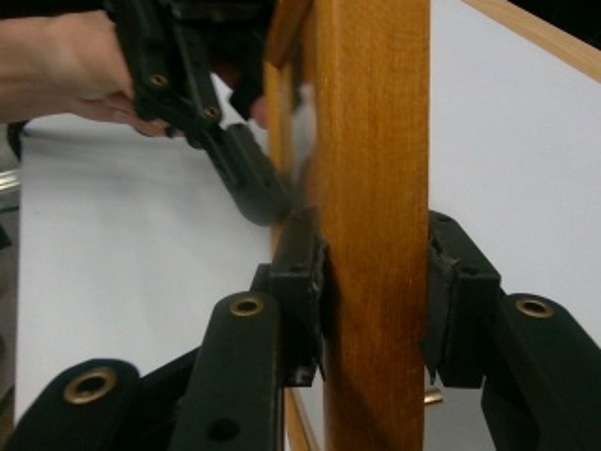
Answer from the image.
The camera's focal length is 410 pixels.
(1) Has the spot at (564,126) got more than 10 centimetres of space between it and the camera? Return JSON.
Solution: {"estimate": true}
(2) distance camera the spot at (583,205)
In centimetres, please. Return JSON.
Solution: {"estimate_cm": 27.4}
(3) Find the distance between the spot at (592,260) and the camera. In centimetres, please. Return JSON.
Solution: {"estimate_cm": 24.6}
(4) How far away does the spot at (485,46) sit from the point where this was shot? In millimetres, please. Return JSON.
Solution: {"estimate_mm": 428}
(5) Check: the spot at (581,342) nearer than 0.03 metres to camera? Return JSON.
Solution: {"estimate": false}
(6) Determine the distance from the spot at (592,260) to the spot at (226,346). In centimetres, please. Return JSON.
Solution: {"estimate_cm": 26.9}
